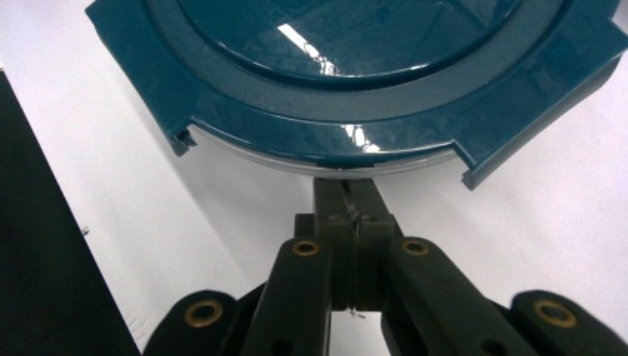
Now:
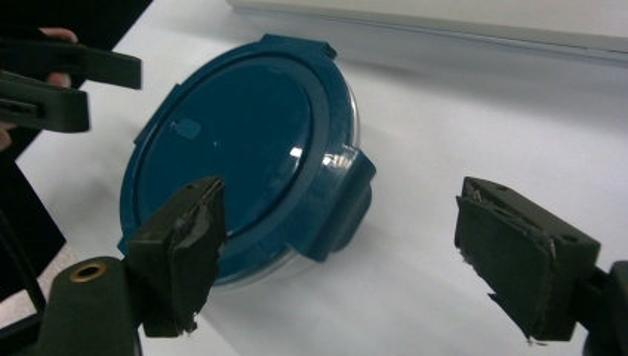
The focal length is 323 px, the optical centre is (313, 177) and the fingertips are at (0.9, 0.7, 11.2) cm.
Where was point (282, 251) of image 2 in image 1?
[435, 150]
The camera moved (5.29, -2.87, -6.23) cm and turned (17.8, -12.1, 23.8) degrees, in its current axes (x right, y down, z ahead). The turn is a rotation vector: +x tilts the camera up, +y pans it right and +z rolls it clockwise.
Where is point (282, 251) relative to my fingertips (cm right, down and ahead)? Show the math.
In image 1: (435, 150)
Lens distortion: small
With the camera's turn undone = (435, 150) rotated by (-17.8, 12.1, -23.8) degrees = (516, 184)
Disparity in x = 516 - 282 = 234 px
Pixels from centre = 516 - 313 = 203 px
Depth = (focal length · move right - pixels from centre · move ahead) / disparity = (323 · 5.29 - 203 · (-6.23)) / 234 = (1708.67 - (-1264.69)) / 234 = 2973.36 / 234 = 12.7 cm
Right of the camera = (x - centre x) · depth / focal length = (282 - 313) · 12.7 / 323 = -1.2 cm
Down from the camera = (y - centre y) · depth / focal length = (251 - 177) · 12.7 / 323 = 2.9 cm
Offset = (right, down, depth) - fingertips = (-1.2, 2.9, 12.7) - (0.9, 0.7, 11.2) = (-2.1, 2.2, 1.5) cm
Is that point where the fingertips would close? no
